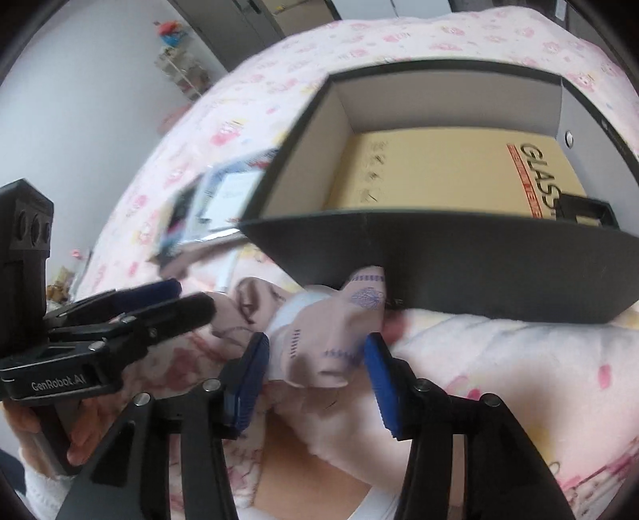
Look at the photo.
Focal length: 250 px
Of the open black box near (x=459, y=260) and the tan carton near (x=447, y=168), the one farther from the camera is the tan carton.
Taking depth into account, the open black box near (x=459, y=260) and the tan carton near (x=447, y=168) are 14.6 centimetres apart.
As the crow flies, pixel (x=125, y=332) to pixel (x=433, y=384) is 14.5 centimetres.
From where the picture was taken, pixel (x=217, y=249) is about 29.5 centimetres away.
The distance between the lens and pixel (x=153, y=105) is 148.0 centimetres.
